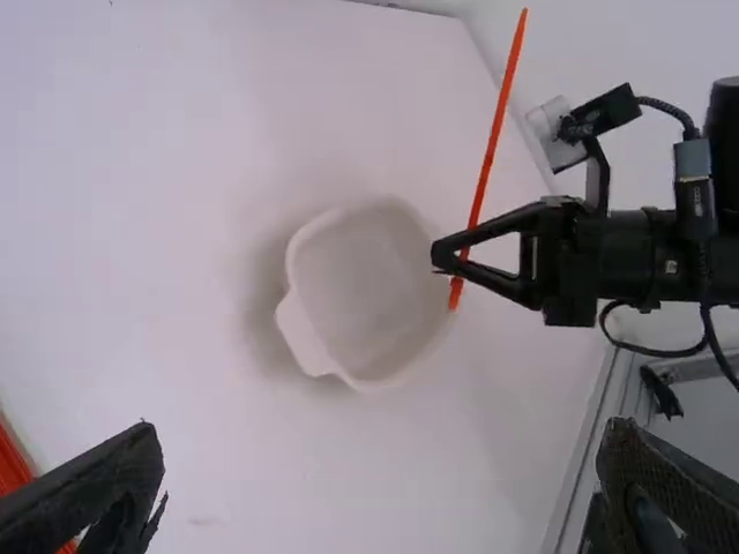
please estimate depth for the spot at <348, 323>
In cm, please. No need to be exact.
The depth is 39 centimeters.
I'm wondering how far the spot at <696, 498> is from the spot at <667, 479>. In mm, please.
About 6 millimeters.
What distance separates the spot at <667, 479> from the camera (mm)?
The depth is 72 millimeters.
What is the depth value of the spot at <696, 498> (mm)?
Close to 66 millimeters.
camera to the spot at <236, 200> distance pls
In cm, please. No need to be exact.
Estimated at 35 centimeters.
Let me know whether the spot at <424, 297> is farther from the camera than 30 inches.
No
